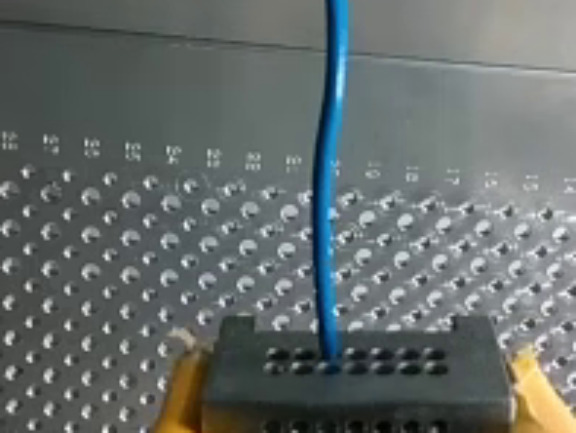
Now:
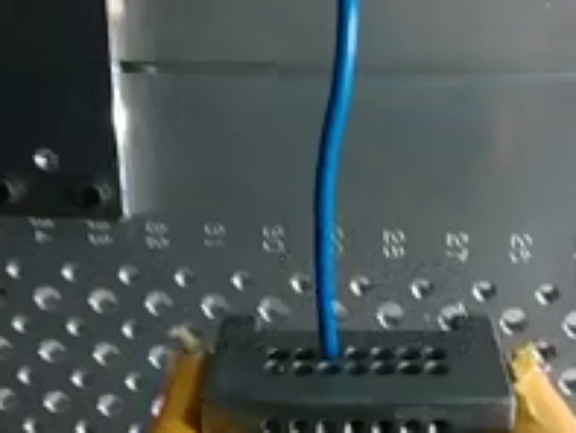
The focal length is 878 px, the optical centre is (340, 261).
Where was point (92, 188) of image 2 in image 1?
out of view
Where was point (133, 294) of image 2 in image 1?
out of view
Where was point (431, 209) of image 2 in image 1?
[34, 116]
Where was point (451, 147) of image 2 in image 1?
[45, 76]
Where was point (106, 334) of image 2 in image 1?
out of view
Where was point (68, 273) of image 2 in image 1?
out of view
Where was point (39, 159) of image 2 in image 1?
out of view
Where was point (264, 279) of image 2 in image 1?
out of view
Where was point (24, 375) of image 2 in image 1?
out of view
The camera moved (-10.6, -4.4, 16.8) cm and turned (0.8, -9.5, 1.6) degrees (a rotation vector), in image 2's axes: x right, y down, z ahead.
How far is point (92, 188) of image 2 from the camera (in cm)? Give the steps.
In image 1: out of view, so can't triangulate
Estimated depth ≈ 28.6 cm
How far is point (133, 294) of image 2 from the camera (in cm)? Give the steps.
In image 1: out of view, so can't triangulate
Estimated depth ≈ 30.1 cm
